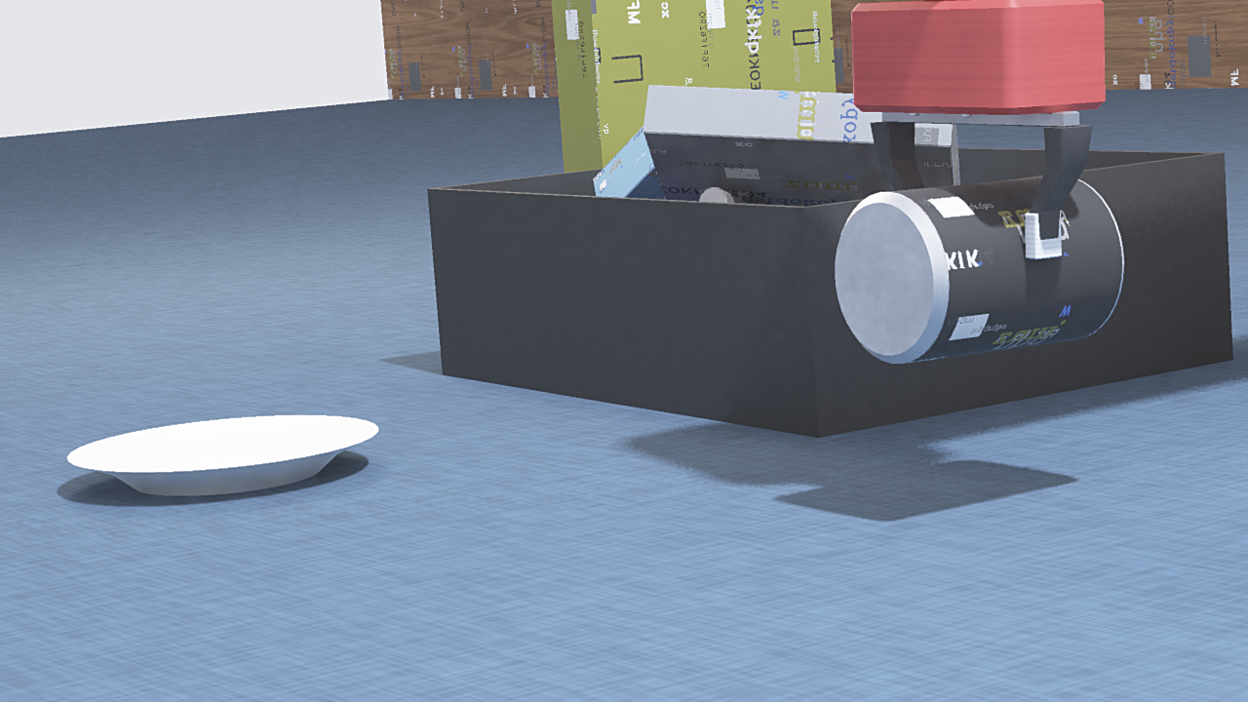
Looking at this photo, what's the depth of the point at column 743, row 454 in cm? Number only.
138
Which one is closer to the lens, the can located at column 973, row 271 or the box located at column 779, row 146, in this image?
can
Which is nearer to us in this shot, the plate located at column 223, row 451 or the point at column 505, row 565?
point at column 505, row 565
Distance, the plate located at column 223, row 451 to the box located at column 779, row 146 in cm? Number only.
37
